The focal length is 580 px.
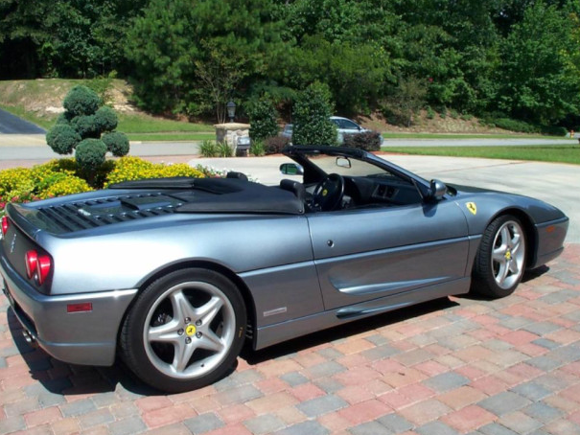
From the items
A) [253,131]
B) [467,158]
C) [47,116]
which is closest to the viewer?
[467,158]

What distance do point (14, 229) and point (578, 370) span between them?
358 centimetres

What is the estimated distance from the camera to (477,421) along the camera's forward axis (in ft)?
9.81

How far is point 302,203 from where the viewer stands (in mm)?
3747

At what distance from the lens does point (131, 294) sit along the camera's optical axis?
301cm

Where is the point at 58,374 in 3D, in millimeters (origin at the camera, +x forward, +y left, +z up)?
(3542, 1410, -953)

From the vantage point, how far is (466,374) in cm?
351

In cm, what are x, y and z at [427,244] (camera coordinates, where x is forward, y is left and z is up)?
(417, -97, -19)

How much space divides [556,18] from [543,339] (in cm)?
5150

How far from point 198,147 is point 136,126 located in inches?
541

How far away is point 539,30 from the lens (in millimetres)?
47848

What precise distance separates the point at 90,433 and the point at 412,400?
1690mm

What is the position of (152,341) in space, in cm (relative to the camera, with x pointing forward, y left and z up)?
(316, 74, -67)

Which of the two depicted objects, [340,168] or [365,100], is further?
[365,100]

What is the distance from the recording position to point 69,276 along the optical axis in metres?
2.95

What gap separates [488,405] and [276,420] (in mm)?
1143

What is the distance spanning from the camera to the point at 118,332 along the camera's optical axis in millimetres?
3065

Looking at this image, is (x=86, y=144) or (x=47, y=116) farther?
(x=47, y=116)

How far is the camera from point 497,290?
185 inches

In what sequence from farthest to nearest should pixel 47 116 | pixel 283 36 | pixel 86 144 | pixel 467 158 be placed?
pixel 283 36 → pixel 47 116 → pixel 467 158 → pixel 86 144

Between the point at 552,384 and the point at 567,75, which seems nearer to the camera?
the point at 552,384

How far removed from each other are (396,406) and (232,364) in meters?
1.01

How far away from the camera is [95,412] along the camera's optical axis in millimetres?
3075
